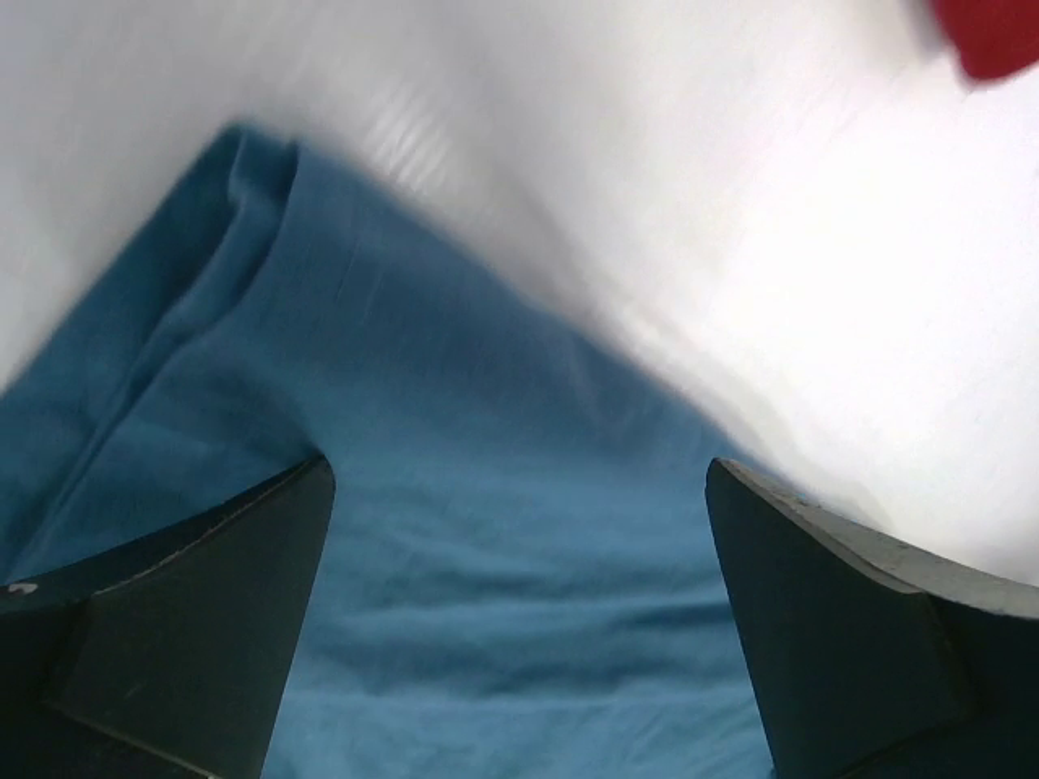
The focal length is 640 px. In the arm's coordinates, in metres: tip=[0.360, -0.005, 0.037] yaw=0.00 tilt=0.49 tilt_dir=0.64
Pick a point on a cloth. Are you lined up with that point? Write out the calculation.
Cloth: at (517, 617)
Where the gripper would land: (483, 427)
Error right in the picture ≈ 0.011 m
Error up in the picture ≈ -0.087 m
Picture right, in the arm's axes = (cos(yaw), sin(yaw)) = (cos(0.00), sin(0.00)) = (1.000, 0.000)
Picture up, in the arm's axes = (-sin(yaw), cos(yaw)) = (0.000, 1.000)
Move = error right × picture right + error up × picture up = 0.011 × (1.000, 0.000) + (-0.087) × (0.000, 1.000) = (0.011, -0.087) m
Goal = tip + move = (0.360, -0.005) + (0.011, -0.087) = (0.371, -0.092) m
Distance to move = √(0.011² + (-0.087)²) = 0.088 m
Lined up (within 0.02 m)? 0.088 ≥ 0.02, so no
